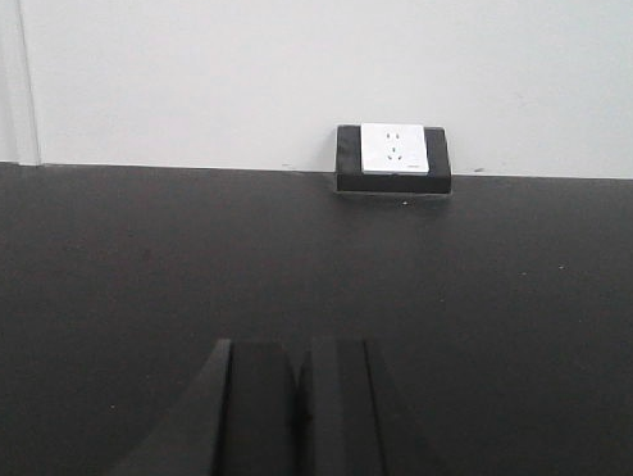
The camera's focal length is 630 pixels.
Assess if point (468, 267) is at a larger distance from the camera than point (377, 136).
No.
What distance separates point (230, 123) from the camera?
33.8 inches.
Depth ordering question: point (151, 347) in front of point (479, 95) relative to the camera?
Yes.
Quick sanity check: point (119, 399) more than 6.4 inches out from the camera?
Yes.
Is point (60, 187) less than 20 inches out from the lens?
No.
